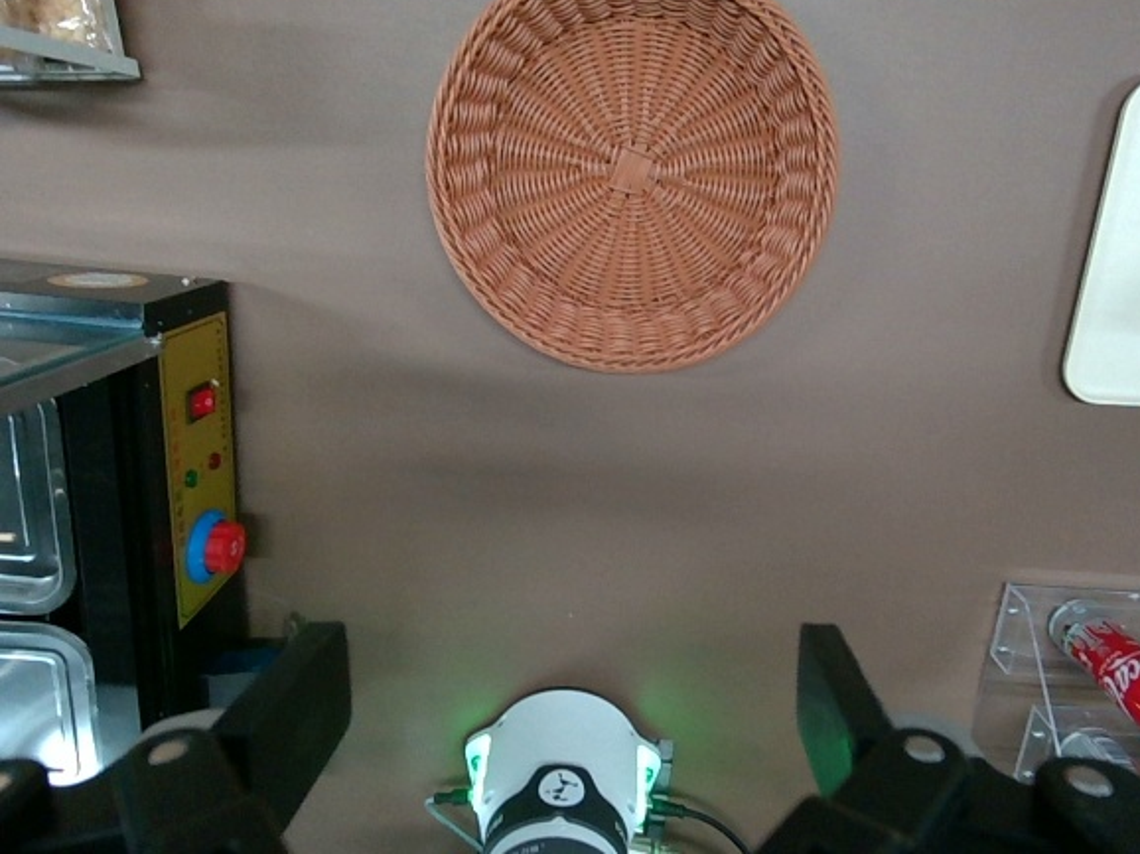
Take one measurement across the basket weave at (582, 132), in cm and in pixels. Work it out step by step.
Physical span ≈ 28.7 cm
Edge pixels: (451, 67), (816, 250)
Span in pixels = √((816 − 451)² + (250 − 67)²) = 408 px
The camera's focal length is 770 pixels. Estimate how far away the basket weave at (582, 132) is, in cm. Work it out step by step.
Distance from the camera = focal length × physical span / span in pixels = 770 × 28.7 / 408 = 54.2 cm
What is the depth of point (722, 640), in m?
0.717
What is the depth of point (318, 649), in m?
0.134
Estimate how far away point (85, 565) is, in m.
0.543
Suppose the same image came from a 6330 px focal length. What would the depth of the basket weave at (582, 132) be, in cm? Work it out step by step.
Distance from the camera = focal length × physical span / span in pixels = 6330 × 28.7 / 408 = 445.3 cm
